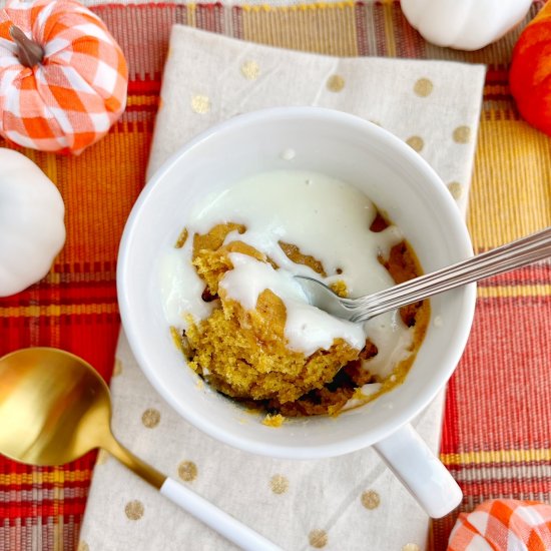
Q: How far is the mug handle located at <420, 471> away from the spot at <232, 264>? A rough figure will do.
A: 0.08 m
Q: Depth reading at the white ceramic mug located at <394, 197>? A rough figure will do.
A: 0.33 m
Q: Estimate the real-world distance between the pumpkin mug cake located at <272, 307> and the white ceramic mug located at <394, 197>. A rough figure will do.
A: 0.05 m
